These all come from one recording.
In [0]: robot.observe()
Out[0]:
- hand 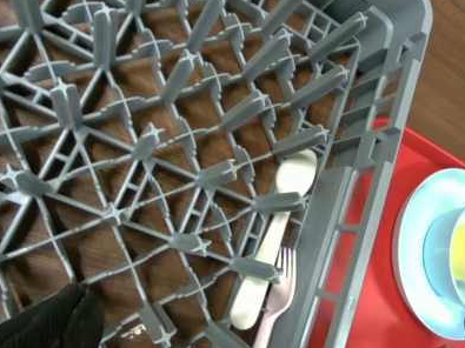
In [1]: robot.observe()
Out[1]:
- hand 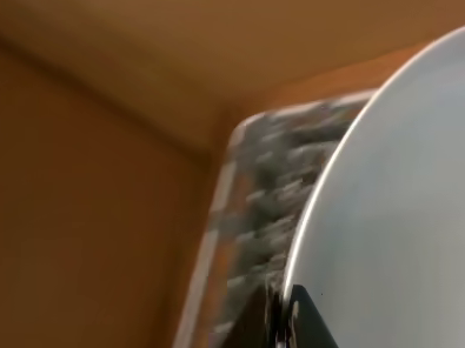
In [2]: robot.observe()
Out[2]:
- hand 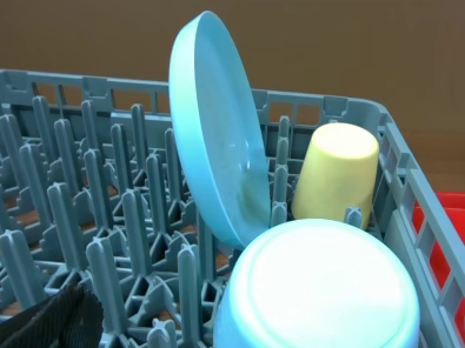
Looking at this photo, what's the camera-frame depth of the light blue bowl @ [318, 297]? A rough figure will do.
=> ~19 cm
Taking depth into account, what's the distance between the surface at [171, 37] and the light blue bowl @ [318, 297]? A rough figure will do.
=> ~49 cm
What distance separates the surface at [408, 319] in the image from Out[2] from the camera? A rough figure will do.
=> ~17 cm
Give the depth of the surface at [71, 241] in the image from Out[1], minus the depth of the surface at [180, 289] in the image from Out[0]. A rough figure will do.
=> 27 cm
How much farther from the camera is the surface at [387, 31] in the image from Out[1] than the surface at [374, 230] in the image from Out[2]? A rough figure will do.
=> 14 cm
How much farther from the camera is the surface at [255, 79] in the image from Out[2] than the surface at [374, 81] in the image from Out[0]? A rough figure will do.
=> 26 cm
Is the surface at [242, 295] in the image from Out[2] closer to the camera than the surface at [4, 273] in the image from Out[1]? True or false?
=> true
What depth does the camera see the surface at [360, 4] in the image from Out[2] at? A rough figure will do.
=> ~52 cm
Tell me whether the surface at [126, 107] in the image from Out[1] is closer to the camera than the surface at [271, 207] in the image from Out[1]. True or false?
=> false
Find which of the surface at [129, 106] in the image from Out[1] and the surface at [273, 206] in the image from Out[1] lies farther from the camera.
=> the surface at [129, 106] in the image from Out[1]
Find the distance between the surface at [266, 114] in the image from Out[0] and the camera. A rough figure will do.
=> ~35 cm
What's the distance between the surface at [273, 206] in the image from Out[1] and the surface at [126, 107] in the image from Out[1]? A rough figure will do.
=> ~35 cm
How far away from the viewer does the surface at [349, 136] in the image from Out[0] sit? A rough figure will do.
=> ~35 cm
